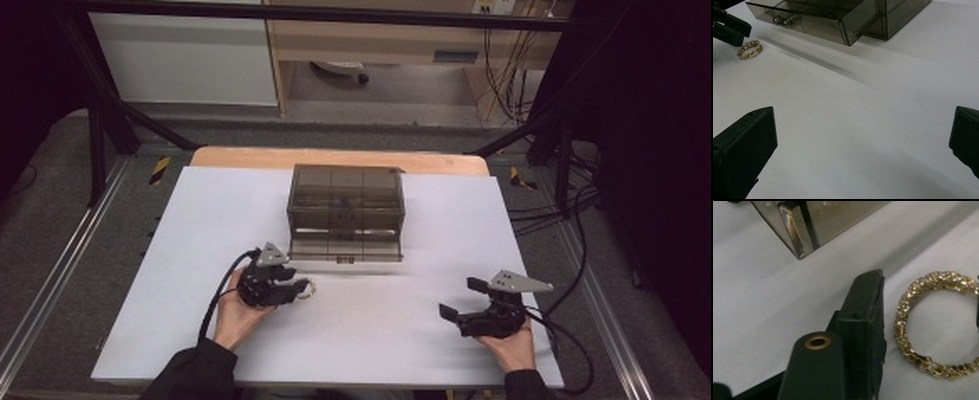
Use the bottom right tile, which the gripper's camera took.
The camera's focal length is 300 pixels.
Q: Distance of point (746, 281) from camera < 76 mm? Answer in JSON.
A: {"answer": false}
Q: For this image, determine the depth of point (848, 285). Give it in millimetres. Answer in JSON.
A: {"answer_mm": 137}
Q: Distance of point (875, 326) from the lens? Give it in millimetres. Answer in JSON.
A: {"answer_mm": 79}
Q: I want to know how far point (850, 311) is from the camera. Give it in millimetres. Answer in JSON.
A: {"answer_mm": 77}
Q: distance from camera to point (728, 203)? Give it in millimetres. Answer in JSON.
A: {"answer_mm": 161}
